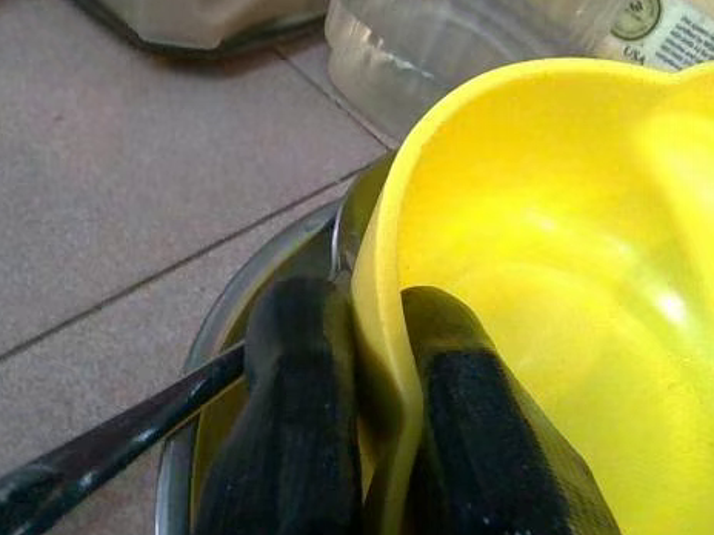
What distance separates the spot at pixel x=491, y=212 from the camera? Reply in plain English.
The camera sees the spot at pixel x=491, y=212 at a depth of 139mm.
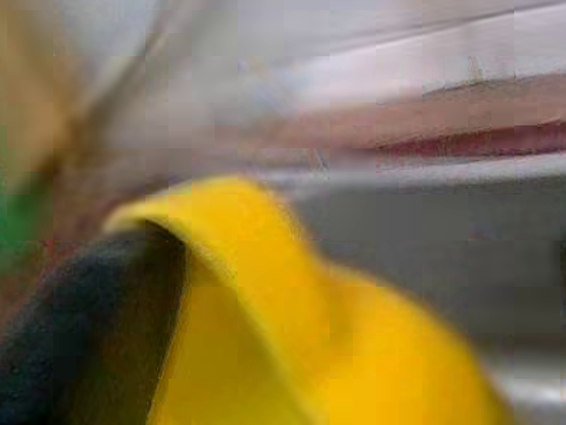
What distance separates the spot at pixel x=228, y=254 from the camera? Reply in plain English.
The camera sees the spot at pixel x=228, y=254 at a depth of 86mm.
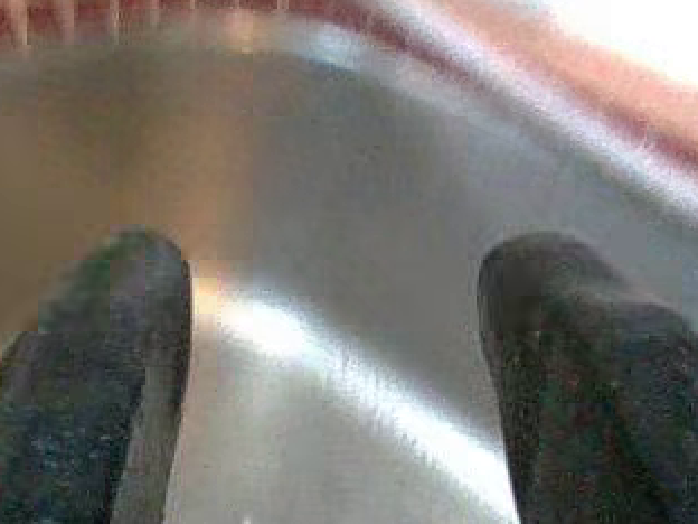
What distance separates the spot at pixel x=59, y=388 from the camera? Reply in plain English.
The camera sees the spot at pixel x=59, y=388 at a depth of 64mm.
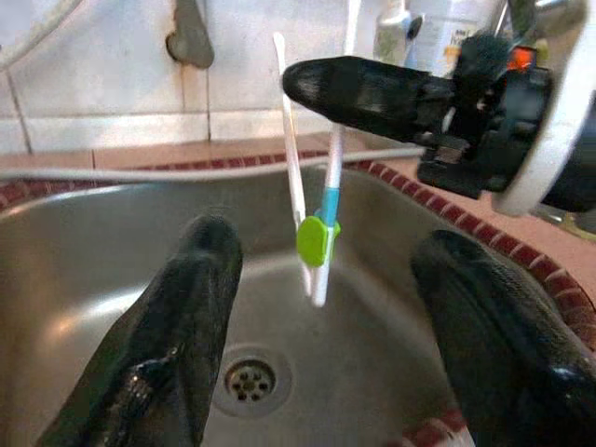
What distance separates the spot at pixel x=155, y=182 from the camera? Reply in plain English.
The camera sees the spot at pixel x=155, y=182 at a depth of 374mm.
